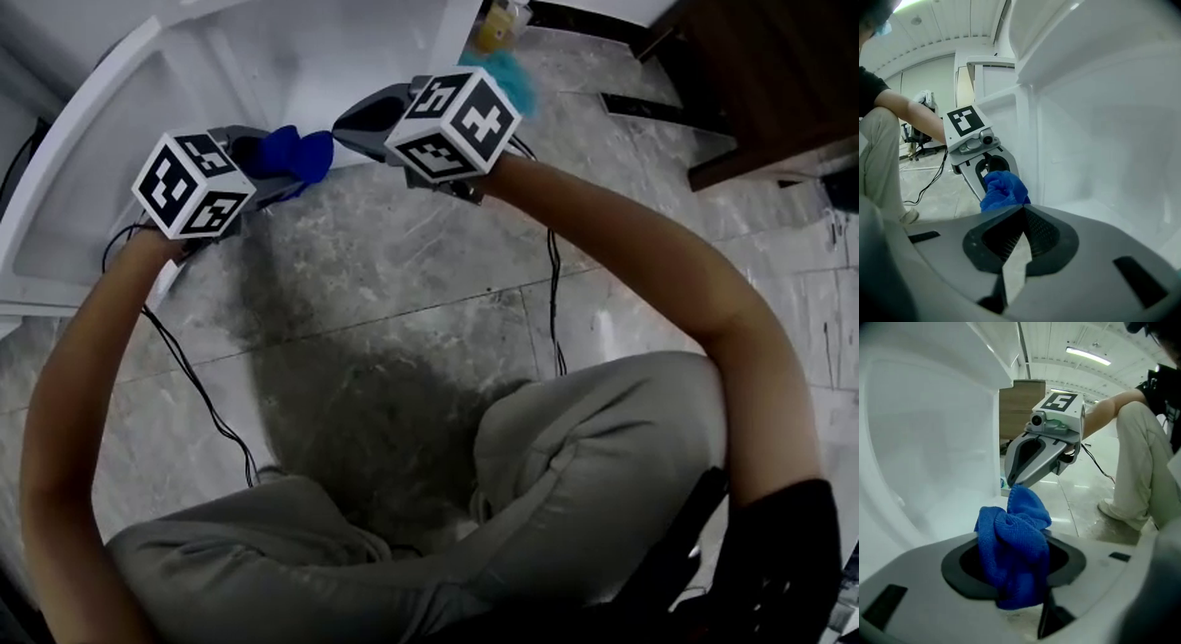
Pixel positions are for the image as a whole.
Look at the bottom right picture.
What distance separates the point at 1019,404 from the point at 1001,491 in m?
0.751

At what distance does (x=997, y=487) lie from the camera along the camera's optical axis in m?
0.310

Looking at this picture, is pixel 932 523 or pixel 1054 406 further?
pixel 932 523

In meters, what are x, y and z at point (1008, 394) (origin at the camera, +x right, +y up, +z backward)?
(-0.082, 0.769, -0.635)

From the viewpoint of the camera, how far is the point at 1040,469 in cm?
12.5

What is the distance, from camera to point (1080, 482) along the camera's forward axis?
61.3cm

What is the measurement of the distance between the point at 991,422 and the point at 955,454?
14.6cm

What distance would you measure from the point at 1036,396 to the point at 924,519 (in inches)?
39.30

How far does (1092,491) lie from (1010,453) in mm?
604

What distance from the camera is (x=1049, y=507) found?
401 mm

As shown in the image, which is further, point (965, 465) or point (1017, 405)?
point (1017, 405)

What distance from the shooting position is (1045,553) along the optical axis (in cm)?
6.4

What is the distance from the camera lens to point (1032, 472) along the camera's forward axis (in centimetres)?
12.2

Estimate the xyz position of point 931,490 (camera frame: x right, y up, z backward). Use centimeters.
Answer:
(-25.0, -2.3, -20.2)

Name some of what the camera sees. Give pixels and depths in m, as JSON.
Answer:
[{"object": "bunched blue cloth", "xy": [1015, 543], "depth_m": 0.064}]

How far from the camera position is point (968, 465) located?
0.869ft

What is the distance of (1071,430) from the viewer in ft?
0.437
